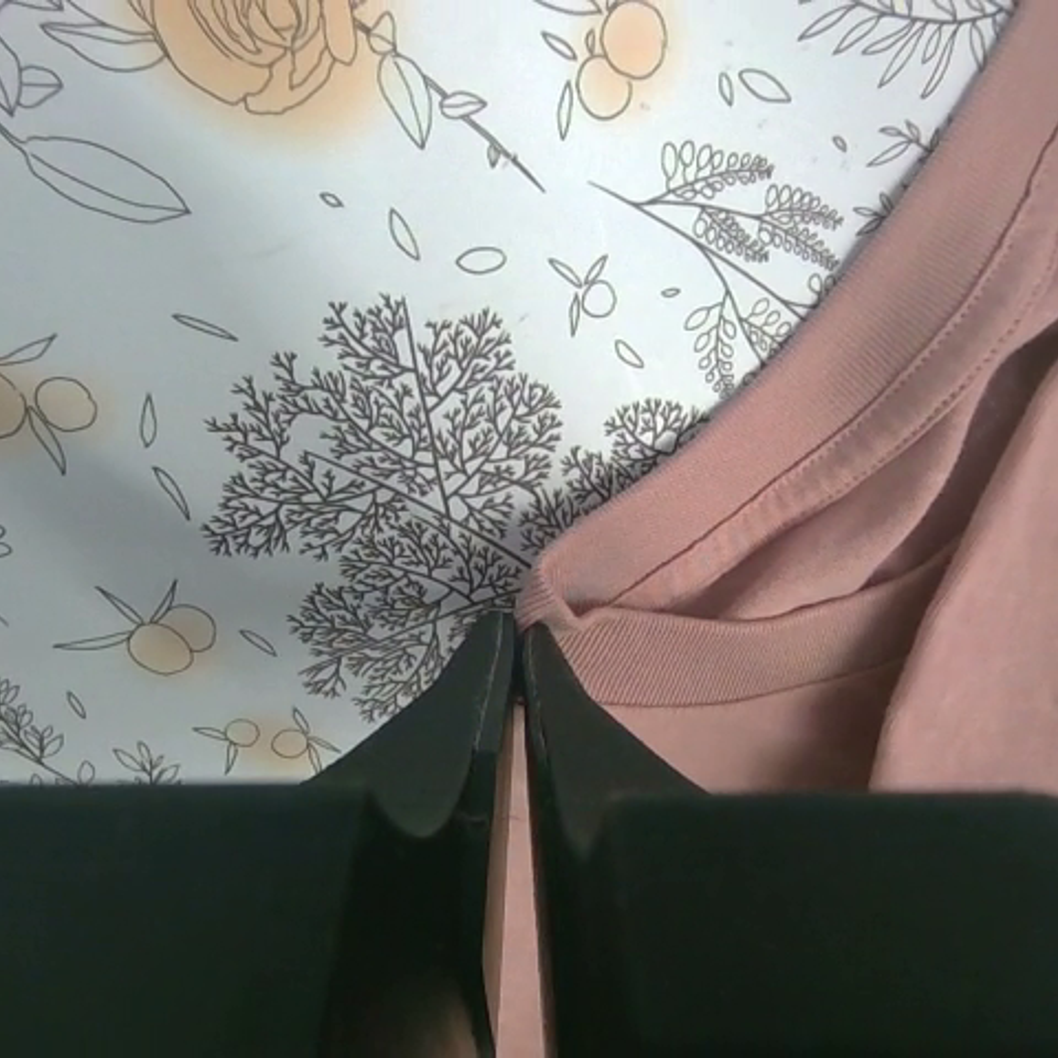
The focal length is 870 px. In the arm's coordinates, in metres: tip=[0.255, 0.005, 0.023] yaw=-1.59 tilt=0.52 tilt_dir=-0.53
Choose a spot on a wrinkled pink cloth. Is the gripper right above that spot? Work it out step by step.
Wrinkled pink cloth: at (942, 560)
Where the gripper would land: (498, 612)
Gap right in the image ~ 0.086 m
Gap up in the image ~ 0.005 m
Image right, in the arm's axes = (cos(yaw), sin(yaw)) = (cos(-1.59), sin(-1.59)) = (-0.019, -1.000)
Image up, in the arm's axes = (-sin(yaw), cos(yaw)) = (1.000, -0.019)
Move = gap right * image right + gap up * image up = 0.086 * (-0.019, -1.000) + 0.005 * (1.000, -0.019) = (0.003, -0.086) m
New position = tip + move = (0.255, 0.005) + (0.003, -0.086) = (0.258, -0.081) m
Length of the move = sqrt(0.003**2 + (-0.086)**2) = 0.086 m
Lined up (within 0.02 m)? 0.086 >= 0.02, so no
